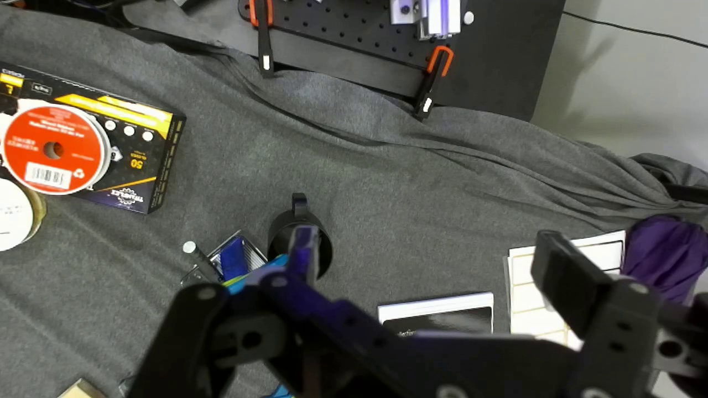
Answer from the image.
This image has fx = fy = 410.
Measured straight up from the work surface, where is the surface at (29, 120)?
3.3 inches
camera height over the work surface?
23.1 inches
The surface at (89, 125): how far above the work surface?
3.3 inches
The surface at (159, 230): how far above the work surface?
0.0 inches
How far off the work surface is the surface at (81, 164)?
3.3 inches
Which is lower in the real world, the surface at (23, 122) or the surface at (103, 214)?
the surface at (103, 214)
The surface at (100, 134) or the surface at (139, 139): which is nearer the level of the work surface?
the surface at (139, 139)
